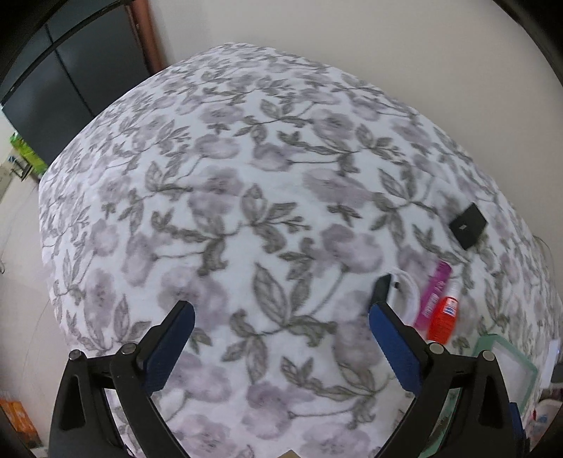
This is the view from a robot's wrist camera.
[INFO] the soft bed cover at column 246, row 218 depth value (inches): 8.8
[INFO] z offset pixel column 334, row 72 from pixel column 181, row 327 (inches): 10.0
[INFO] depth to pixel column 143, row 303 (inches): 7.5
